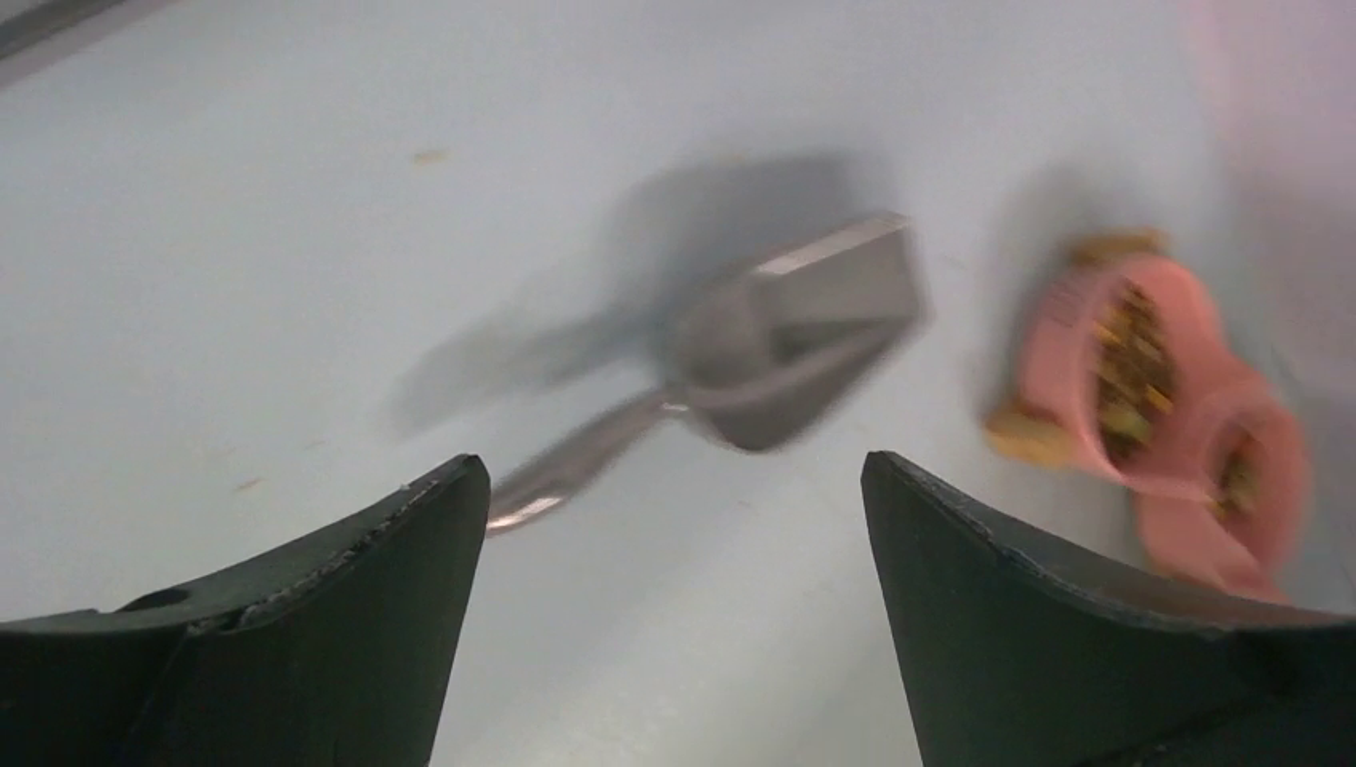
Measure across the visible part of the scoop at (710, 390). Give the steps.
True span ≈ 6.4 cm
Endpoints: (666, 343), (768, 451)
Span in the image = √((768 − 666)² + (451 − 343)²) = 149 px
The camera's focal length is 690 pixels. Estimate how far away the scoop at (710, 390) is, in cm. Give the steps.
Depth = focal length × true span ÷ span in the image = 690 × 6.4 ÷ 149 = 29.6 cm
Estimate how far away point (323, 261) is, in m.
0.239
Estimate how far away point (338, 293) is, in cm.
24.1
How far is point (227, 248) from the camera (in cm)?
22.6
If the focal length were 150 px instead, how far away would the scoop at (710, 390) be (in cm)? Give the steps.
Depth = focal length × true span ÷ span in the image = 150 × 6.4 ÷ 149 = 6.4 cm
